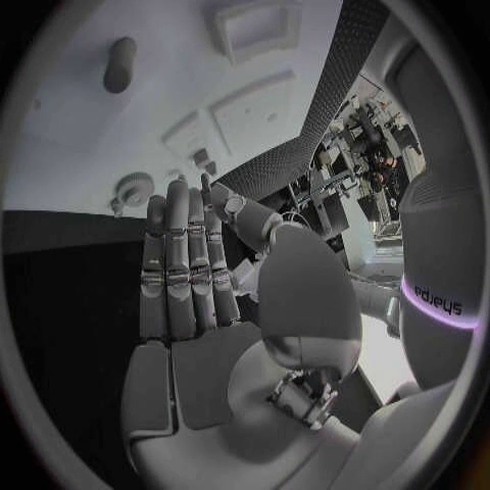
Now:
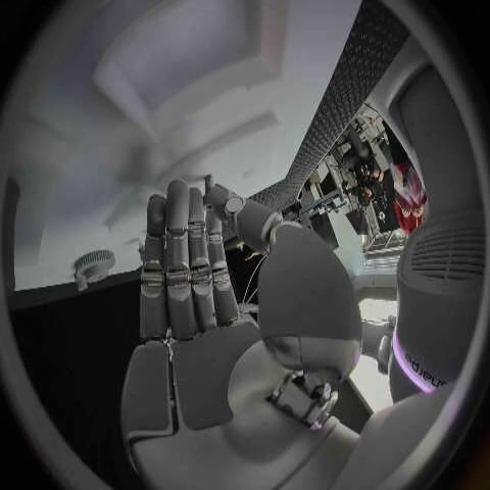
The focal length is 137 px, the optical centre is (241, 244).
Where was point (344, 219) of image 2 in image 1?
[355, 204]
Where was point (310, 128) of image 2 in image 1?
[318, 89]
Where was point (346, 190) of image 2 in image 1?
[358, 174]
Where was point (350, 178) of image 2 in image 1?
[362, 162]
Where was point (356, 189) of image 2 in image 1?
[368, 174]
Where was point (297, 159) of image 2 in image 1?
[308, 118]
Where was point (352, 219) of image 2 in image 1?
[363, 206]
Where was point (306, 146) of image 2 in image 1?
[316, 105]
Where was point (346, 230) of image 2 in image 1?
[357, 216]
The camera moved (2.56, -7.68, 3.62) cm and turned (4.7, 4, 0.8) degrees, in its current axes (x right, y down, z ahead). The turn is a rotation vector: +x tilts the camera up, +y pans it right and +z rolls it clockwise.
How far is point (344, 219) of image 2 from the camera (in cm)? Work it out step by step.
Same point in image 1: (355, 204)
Lens distortion: too large to triangulate
Depth ≈ 277.6 cm
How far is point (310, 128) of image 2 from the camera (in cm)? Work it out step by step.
Same point in image 1: (318, 89)
Lens distortion: too large to triangulate
Depth ≈ 13.8 cm
